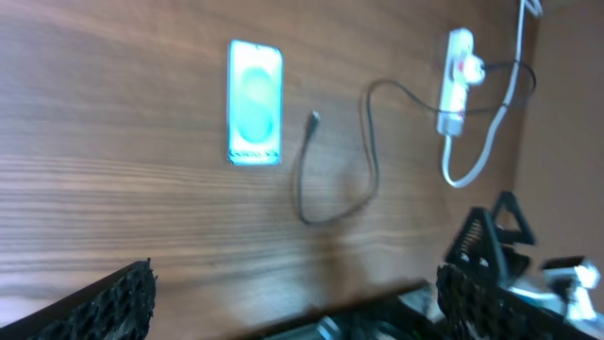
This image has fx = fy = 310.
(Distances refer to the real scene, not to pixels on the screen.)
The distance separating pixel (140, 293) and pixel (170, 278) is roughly 302 millimeters.
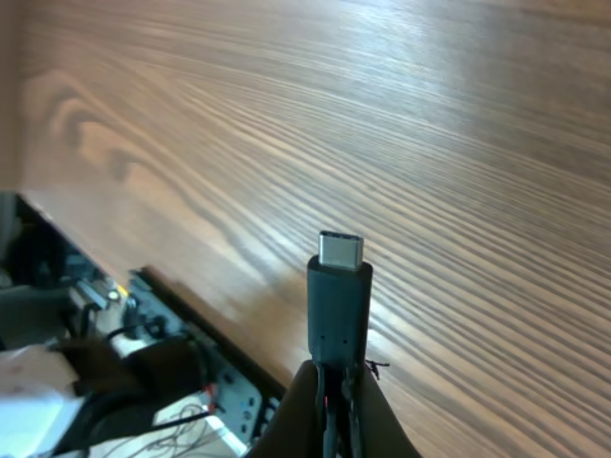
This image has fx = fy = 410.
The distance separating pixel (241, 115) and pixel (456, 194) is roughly 217 millimeters.
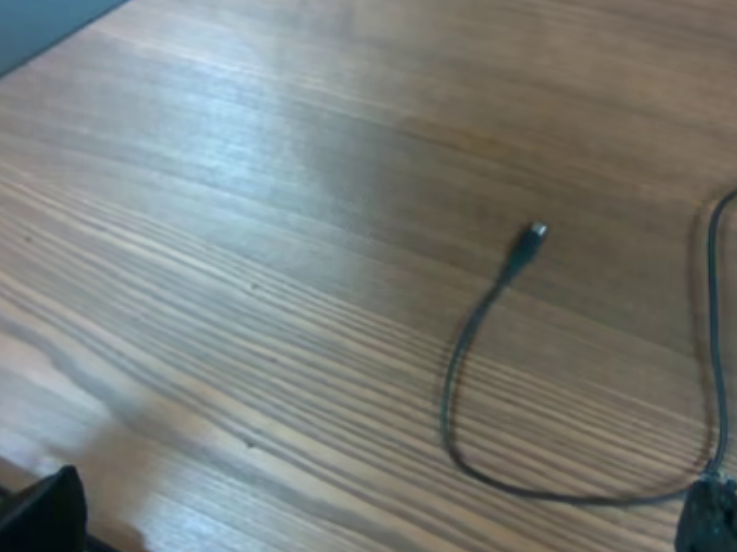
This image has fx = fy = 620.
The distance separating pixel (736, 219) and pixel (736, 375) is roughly 95 millimeters.
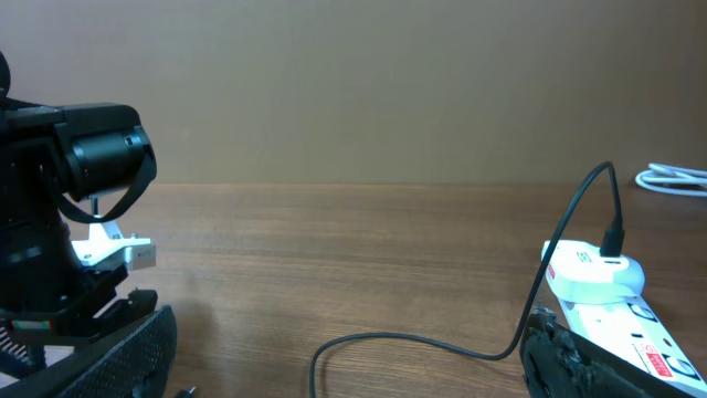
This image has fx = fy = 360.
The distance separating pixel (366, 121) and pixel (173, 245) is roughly 351 millimeters.
